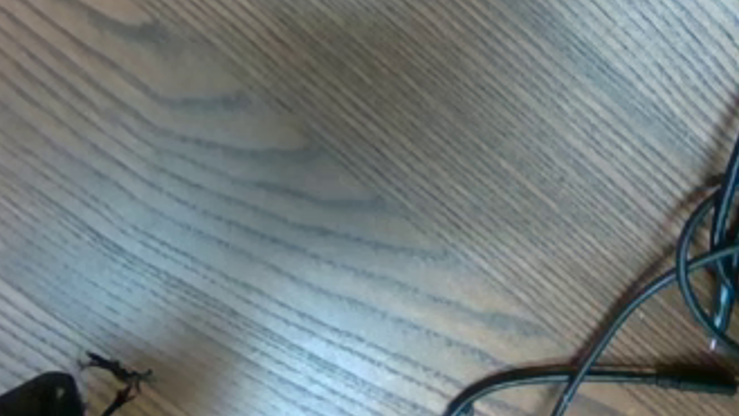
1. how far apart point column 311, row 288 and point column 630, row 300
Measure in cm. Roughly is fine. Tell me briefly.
Roughly 12 centimeters.
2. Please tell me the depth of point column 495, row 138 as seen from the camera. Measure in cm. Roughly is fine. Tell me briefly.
The camera is 26 centimeters from point column 495, row 138.
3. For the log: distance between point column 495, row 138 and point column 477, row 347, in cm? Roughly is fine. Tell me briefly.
8 centimeters
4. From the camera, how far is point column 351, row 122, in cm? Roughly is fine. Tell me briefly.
Roughly 27 centimeters from the viewpoint.
